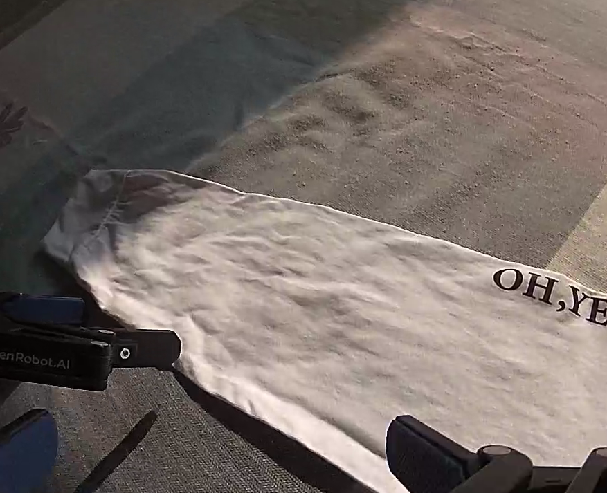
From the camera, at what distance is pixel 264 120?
389 mm

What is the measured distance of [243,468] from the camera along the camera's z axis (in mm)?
233

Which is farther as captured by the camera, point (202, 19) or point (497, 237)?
point (202, 19)

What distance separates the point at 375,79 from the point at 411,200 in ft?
0.425

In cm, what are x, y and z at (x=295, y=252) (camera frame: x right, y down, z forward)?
(-0.5, 0.3, 30.4)

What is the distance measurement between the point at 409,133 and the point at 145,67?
293 millimetres

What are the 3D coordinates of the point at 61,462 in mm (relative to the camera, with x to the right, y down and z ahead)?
(-135, 122, 252)

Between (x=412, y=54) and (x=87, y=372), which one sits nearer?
(x=87, y=372)

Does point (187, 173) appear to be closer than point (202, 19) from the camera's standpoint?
Yes

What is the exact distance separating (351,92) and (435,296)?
0.189 m

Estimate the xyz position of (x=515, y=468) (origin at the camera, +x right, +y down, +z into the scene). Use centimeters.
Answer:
(4.0, 3.8, 8.2)

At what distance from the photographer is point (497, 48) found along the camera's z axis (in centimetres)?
38.8

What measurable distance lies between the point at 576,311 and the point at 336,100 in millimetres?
231

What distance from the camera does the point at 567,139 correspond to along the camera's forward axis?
31.5 cm

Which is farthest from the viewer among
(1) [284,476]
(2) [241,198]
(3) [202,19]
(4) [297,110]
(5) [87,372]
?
(3) [202,19]

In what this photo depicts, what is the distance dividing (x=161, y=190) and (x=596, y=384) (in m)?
0.307

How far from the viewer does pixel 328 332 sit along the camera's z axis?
269 mm

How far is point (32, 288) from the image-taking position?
339mm

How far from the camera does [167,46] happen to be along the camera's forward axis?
508 millimetres

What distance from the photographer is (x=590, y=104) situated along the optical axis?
0.331m

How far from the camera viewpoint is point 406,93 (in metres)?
0.375

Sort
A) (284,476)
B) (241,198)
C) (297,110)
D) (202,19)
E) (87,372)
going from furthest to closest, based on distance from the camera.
(202,19) > (297,110) > (241,198) > (284,476) > (87,372)

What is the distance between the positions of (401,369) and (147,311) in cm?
15.5
